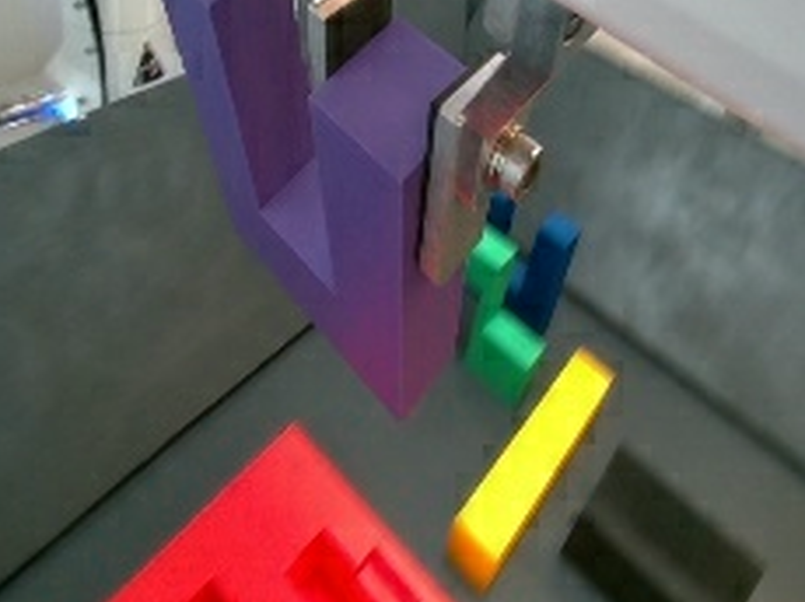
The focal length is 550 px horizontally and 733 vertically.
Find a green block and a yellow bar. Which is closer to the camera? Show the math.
Green block: at (505, 351), depth ~ 50.1 cm
Yellow bar: at (502, 505), depth ~ 41.4 cm
Comparison: 41.4 < 50.1
Answer: yellow bar
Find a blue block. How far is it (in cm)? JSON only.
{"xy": [533, 292], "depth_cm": 54.7}
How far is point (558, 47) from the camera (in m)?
0.10
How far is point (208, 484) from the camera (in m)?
0.44
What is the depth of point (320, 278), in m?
0.19
